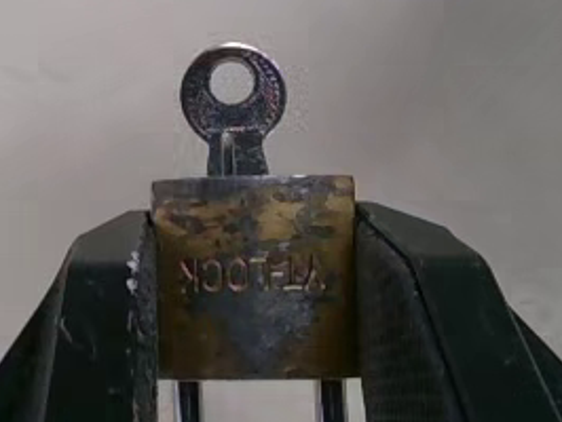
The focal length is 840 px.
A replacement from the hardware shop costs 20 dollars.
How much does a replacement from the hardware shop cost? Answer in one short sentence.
It costs 20 dollars.
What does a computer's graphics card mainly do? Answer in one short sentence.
It produces the images that are shown on the screen.
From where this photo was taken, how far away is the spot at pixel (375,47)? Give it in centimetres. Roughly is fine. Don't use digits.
Fifteen centimetres
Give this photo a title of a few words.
Upside-down padlock with its key
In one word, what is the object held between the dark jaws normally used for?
Locking
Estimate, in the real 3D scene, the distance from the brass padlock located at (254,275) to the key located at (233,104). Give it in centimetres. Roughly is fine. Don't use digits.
Two centimetres
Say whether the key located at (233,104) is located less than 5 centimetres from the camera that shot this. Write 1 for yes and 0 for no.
0
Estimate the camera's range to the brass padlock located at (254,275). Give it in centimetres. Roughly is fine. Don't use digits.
Ten centimetres
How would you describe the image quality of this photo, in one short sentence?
The photo is low in resolution and a little soft, with dull, greyish lighting.
